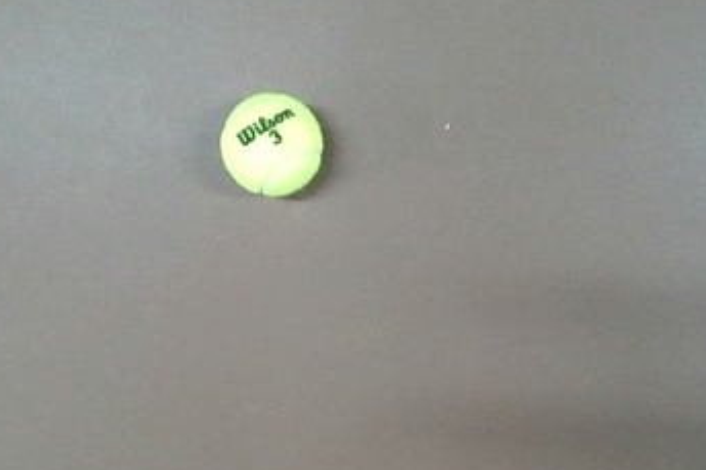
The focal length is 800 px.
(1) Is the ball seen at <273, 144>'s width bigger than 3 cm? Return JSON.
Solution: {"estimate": true}
